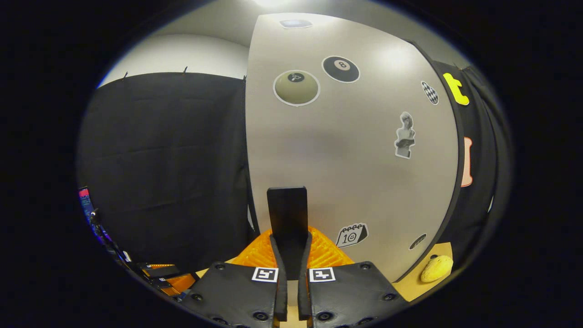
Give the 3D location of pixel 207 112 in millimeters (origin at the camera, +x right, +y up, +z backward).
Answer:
(-306, 225, -422)

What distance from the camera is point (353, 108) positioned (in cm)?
13.0

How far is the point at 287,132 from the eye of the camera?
135 mm

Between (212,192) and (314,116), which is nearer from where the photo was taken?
(314,116)

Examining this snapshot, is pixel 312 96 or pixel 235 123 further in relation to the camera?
pixel 235 123

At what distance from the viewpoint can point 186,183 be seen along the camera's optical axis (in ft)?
1.296

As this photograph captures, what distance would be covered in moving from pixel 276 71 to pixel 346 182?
156 millimetres

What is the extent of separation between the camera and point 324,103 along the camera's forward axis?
13.0 cm

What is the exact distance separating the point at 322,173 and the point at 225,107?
1.636 feet

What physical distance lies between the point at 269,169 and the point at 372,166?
0.105 m

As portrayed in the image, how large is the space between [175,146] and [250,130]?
0.426 metres

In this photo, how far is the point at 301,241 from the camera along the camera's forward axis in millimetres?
109

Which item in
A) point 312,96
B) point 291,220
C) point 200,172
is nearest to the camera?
point 291,220

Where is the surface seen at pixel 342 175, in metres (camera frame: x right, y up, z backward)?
(0.049, -0.008, -0.136)

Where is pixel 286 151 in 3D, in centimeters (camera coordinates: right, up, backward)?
(-0.5, 1.7, -13.6)

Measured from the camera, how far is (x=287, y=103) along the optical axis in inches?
5.20

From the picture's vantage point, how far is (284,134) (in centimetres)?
13.5

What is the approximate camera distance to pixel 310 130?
0.133 meters

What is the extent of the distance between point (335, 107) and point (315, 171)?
76 mm

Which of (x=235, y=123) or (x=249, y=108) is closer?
(x=249, y=108)

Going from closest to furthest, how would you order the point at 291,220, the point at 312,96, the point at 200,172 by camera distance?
the point at 291,220 → the point at 312,96 → the point at 200,172

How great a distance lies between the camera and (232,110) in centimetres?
47.1

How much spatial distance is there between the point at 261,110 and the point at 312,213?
0.128m
